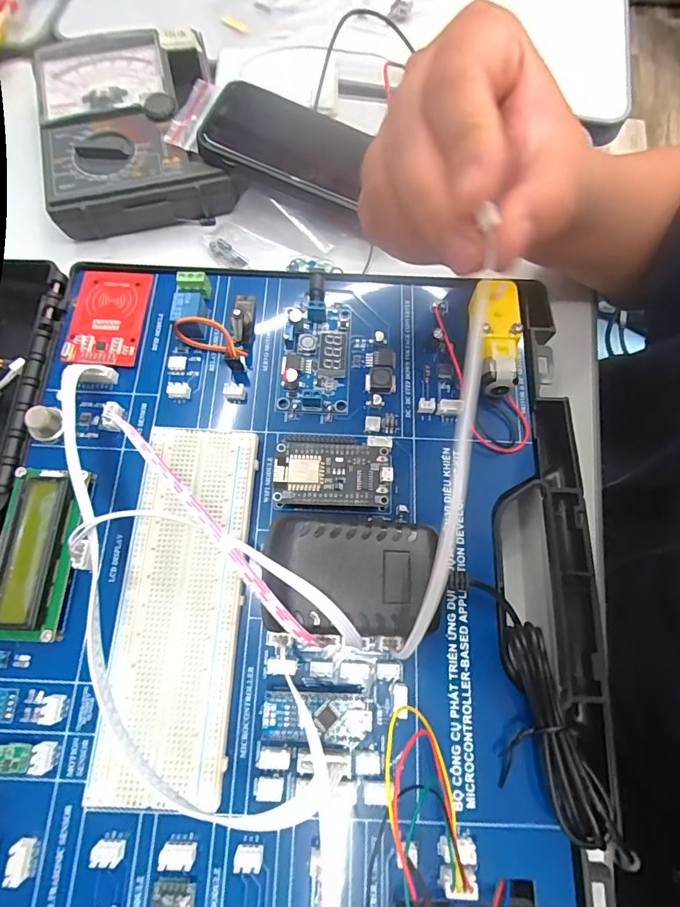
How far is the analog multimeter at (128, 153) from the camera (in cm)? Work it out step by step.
Edge pixels: (43, 187), (244, 187)
Real size ~ 14.6 cm
Size in the image = 244 - 43 = 201 px
Focal length ~ 450 px
Distance from the camera = focal length * real size / size in the image = 450 * 14.6 / 201 = 32.7 cm
